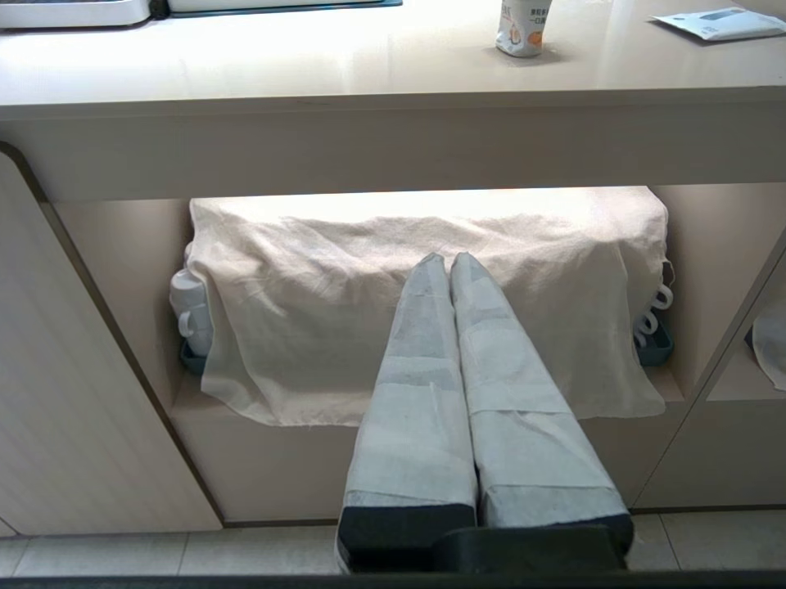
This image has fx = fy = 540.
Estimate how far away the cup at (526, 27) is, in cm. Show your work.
Real size ≈ 4.6 cm
Edge pixels: (498, 22), (543, 30)
Size in pixels = √((543 - 498)² + (30 - 22)²) = 46 px
Distance from the camera = focal length · real size / size in pixels = 540 · 4.6 / 46 = 54.0 cm
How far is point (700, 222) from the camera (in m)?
0.78
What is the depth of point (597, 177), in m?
0.56
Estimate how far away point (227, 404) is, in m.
0.84
